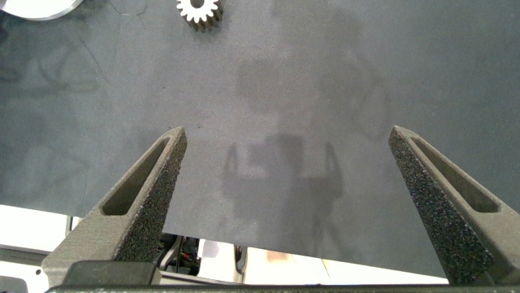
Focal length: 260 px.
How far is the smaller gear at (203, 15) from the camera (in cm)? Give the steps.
Physical size: about 4.1 cm
Opposite edges: (180, 15), (221, 15)
Size in the image = 221 - 180 = 41 px
Distance = focal length * physical size / size in the image = 260 * 4.1 / 41 = 26.0 cm
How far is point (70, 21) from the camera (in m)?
0.292
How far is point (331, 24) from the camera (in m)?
0.284
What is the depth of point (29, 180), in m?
0.304
